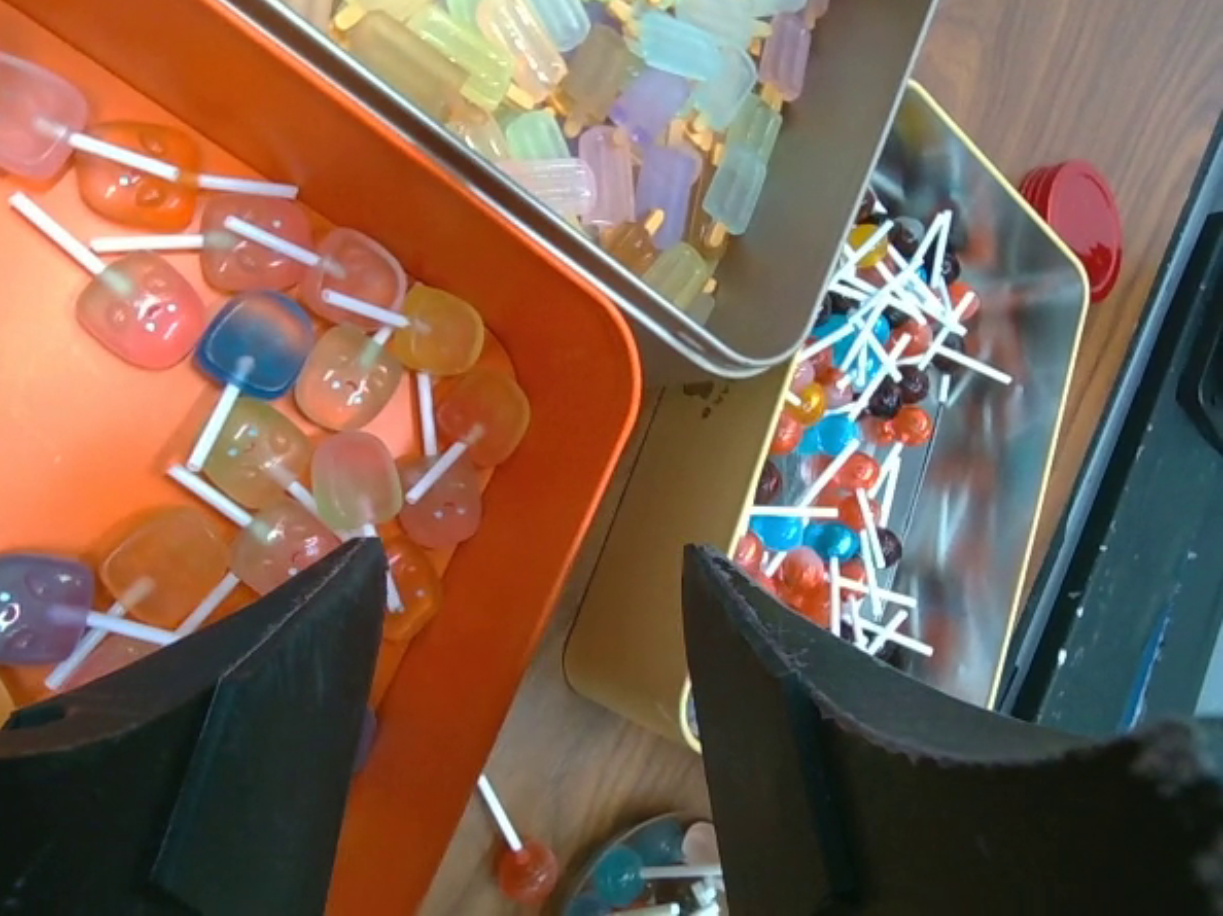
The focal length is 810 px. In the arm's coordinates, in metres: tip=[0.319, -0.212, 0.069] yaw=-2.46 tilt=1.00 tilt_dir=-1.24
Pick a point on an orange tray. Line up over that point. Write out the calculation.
Orange tray: pixel (40, 437)
Spot straight below the gripper: (437, 541)
Error right in the picture ≈ -0.082 m
Error up in the picture ≈ 0.023 m
Picture right, in the arm's axes = (cos(yaw), sin(yaw)) = (cos(-2.46), sin(-2.46)) = (-0.777, -0.630)
Picture up, in the arm's axes = (-sin(yaw), cos(yaw)) = (0.630, -0.777)
Move = error right × picture right + error up × picture up = -0.082 × (-0.777, -0.630) + 0.023 × (0.630, -0.777) = (0.078, 0.034) m
New position = tip + move = (0.319, -0.212) + (0.078, 0.034) = (0.397, -0.178) m
Length of the move = √(0.078² + 0.034²) = 0.085 m
Lined up before moving (within 0.02 m)? 0.085 ≥ 0.02, so no
